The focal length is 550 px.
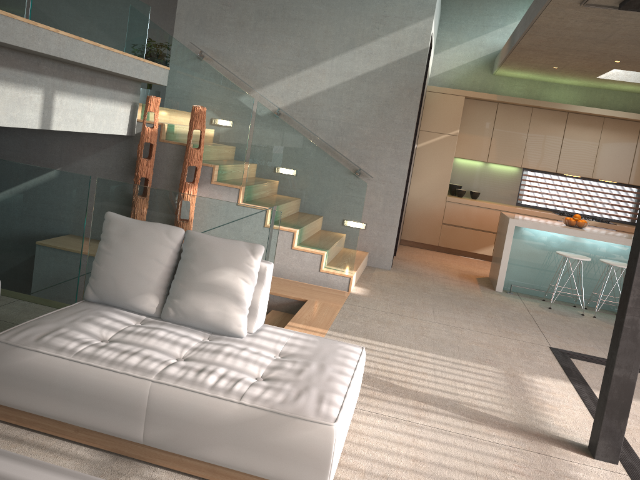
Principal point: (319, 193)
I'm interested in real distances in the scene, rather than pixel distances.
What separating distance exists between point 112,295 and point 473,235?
6.69m

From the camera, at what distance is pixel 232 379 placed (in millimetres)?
2371

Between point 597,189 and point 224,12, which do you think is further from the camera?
point 597,189

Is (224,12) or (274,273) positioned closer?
(274,273)

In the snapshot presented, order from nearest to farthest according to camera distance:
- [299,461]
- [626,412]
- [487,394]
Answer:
[299,461], [626,412], [487,394]

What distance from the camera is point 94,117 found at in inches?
204

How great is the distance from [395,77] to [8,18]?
14.2ft

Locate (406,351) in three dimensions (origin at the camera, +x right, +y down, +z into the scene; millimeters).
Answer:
(654, 1193, 4171)

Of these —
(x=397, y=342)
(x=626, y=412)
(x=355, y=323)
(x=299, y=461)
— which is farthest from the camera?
(x=355, y=323)

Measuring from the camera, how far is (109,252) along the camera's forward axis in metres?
3.01

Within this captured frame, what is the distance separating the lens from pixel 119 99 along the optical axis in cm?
553

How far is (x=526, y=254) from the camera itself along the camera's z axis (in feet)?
22.1

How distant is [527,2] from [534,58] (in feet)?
7.12

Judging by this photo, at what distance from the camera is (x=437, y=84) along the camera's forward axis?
923 cm

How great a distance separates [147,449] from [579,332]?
4540 millimetres

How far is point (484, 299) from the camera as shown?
6.16 meters

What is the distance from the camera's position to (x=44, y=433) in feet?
8.04

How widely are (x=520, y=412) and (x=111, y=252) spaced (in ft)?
8.64

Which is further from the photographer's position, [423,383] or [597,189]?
[597,189]

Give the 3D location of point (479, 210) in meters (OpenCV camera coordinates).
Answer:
(2.49, 0.27, 8.63)

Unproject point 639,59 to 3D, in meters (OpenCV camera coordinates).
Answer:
(3.67, -1.54, 6.34)

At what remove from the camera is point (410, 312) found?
5219mm

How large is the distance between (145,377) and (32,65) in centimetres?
306
